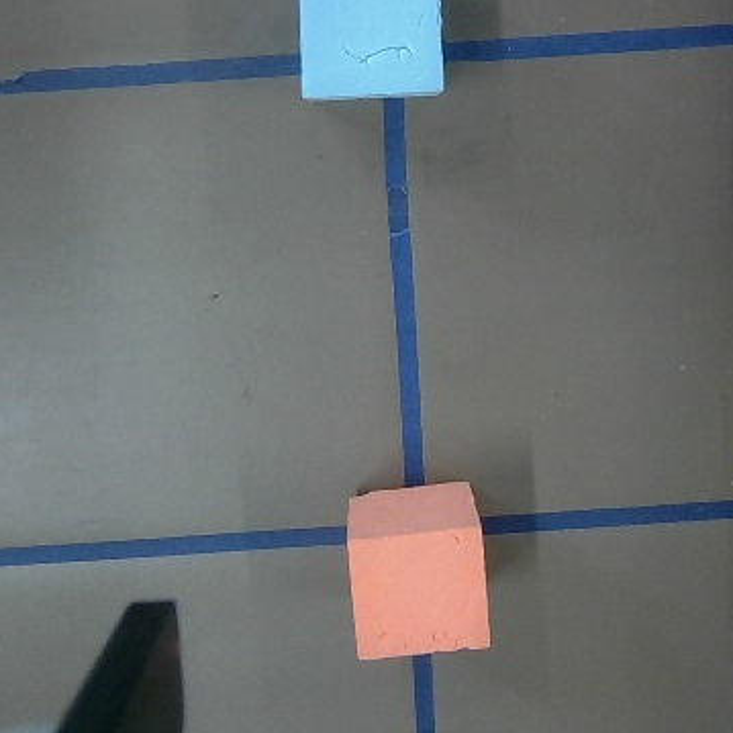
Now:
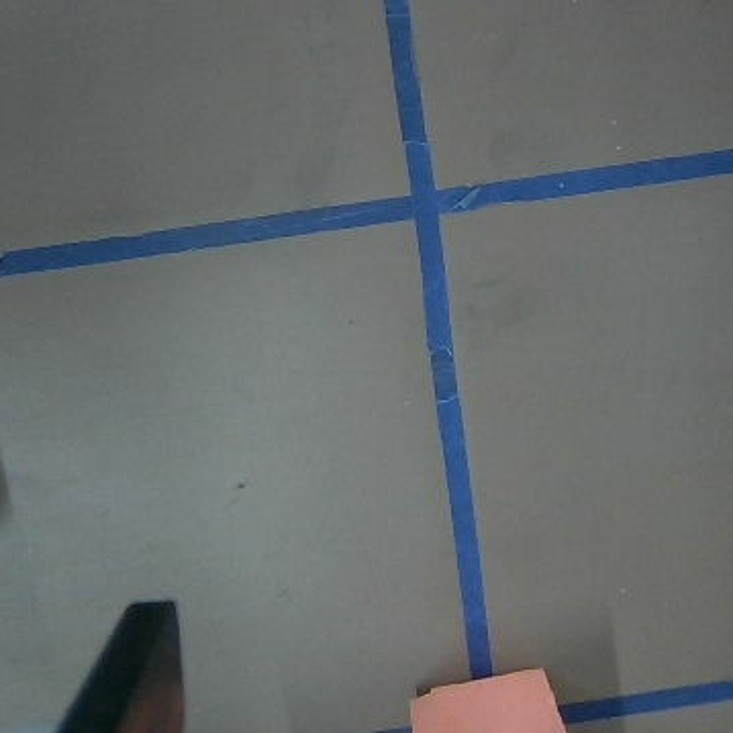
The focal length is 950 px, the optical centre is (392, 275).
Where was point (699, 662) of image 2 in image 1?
[606, 488]
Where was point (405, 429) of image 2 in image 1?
[360, 257]
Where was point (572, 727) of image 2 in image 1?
[490, 538]
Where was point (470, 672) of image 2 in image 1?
[404, 480]
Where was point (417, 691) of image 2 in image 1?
[357, 492]
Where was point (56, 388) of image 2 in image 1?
[60, 196]
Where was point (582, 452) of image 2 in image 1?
[514, 289]
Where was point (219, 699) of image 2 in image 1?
[182, 487]
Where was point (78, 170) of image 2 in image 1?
[93, 4]
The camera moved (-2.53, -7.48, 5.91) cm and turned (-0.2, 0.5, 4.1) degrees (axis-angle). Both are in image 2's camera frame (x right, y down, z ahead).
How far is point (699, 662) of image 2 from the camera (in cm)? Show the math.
Same point in image 1: (606, 488)
Lens distortion: small
Corrected for the turn = (606, 488) rotated by (0.2, -0.5, -4.1) degrees = (612, 469)
Parallax in y = 469 - 662 = -193 px
Pixels from centre = 469 - 275 = 194 px
Depth = (focal length * move down - pixels from centre * move ahead) / parallax = (950 * (-7.48) - 194 * 5.91) / (-193) = (-7106 - 1146.54) / (-193) = -8252.54 / (-193) = 42.8 cm
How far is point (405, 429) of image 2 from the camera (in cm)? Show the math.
Same point in image 1: (360, 257)
Lens distortion: small
Corrected for the turn = (360, 257) rotated by (0.2, -0.5, -4.1) degrees = (350, 256)
Parallax in y = 256 - 429 = -173 px
Pixels from centre = 256 - 275 = -19 px
Depth = (focal length * move down - pixels from centre * move ahead) / parallax = (950 * (-7.48) - (-19) * 5.91) / (-173) = (-7106 - (-112.29)) / (-173) = -6993.71 / (-173) = 40.4 cm
